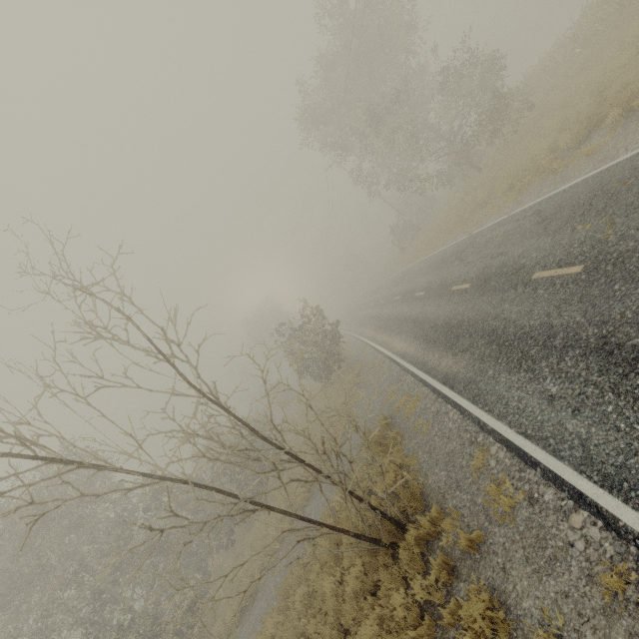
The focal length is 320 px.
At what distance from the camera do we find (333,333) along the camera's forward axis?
21875mm

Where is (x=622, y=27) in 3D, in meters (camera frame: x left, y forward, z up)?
(-13.27, 13.99, 12.79)

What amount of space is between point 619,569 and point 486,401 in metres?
3.60

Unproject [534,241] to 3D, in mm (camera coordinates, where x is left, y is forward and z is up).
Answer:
(-6177, 9172, 2250)

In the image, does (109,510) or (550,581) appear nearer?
(550,581)

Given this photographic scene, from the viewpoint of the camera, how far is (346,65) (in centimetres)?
1947

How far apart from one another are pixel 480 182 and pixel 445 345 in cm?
1641

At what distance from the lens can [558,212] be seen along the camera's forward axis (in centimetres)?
905

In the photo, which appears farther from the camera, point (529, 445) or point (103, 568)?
point (103, 568)

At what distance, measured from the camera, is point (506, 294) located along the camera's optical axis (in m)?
8.70

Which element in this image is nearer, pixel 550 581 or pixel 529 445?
pixel 550 581

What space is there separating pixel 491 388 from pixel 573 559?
11.3 feet

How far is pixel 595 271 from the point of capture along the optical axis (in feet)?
20.1

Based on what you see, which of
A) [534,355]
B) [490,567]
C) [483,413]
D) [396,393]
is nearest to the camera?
[490,567]

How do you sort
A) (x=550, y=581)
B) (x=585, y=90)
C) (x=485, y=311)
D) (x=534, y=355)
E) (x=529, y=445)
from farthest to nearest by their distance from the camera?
(x=585, y=90) → (x=485, y=311) → (x=534, y=355) → (x=529, y=445) → (x=550, y=581)

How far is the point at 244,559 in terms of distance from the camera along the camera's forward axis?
1645cm

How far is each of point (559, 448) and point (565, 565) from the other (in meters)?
1.46

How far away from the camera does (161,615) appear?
1385cm

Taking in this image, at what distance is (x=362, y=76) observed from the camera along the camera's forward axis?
768 inches

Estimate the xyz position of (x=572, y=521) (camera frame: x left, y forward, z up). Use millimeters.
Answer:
(-3237, 4086, -2586)

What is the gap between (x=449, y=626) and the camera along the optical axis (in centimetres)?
466
